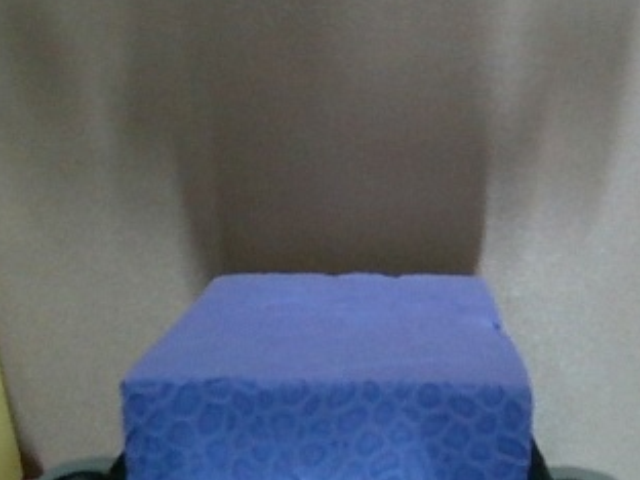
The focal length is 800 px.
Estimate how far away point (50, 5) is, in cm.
16.5
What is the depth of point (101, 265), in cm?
18.5
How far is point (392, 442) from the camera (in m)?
0.114
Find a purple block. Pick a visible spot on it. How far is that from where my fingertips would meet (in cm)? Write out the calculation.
Where the fingertips would meet: pixel (344, 448), depth ≈ 16.4 cm
Purple block: pixel (327, 427), depth ≈ 11.4 cm
Ahead = object depth - fingertip depth = 11.4 - 16.4 = -5.0 cm
Right of the fingertips ≈ 0.1 cm
Down from the fingertips ≈ -2.2 cm
Straight-line distance = sqrt(ahead^2 + right^2 + down^2) = sqrt((-5.0)^2 + 0.1^2 + (-2.2)^2) = 5.5 cm
